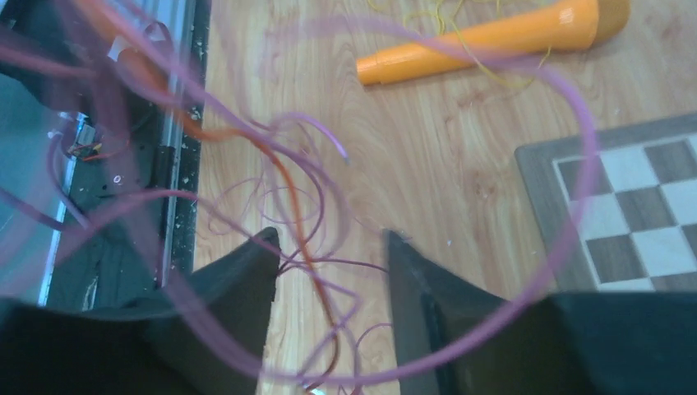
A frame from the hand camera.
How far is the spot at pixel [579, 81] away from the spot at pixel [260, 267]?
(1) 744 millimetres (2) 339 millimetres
2
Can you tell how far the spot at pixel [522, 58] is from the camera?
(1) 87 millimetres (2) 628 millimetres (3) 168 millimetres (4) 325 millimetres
4
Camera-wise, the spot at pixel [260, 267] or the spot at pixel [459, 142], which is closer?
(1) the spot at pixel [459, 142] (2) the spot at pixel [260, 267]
2
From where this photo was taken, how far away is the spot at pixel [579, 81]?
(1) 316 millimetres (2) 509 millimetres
1
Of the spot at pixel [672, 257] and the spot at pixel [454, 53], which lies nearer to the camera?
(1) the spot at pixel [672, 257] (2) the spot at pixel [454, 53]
1
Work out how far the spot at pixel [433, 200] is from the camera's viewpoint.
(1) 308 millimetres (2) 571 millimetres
1
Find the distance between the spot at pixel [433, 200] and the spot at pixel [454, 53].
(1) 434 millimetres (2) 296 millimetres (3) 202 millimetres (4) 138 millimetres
4
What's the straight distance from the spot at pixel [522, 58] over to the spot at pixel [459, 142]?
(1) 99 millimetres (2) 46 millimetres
1
